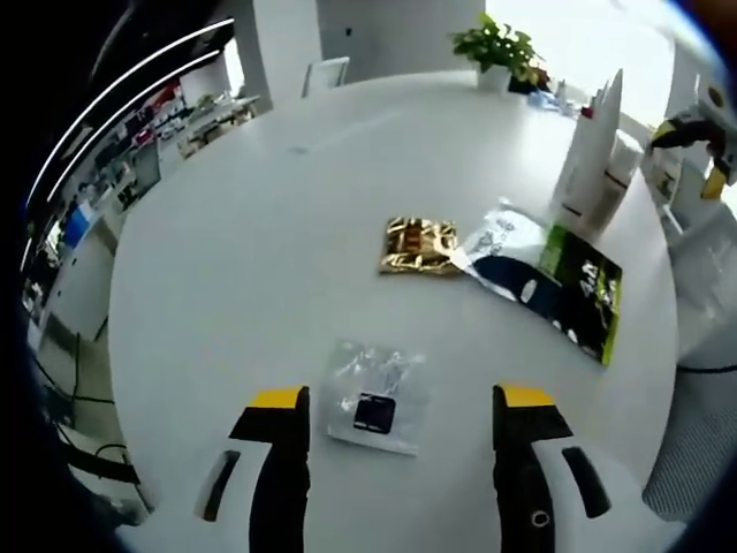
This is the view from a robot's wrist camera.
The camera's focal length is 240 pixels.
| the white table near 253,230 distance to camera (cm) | 23 |
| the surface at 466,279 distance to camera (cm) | 18 |
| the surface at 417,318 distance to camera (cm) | 16 |
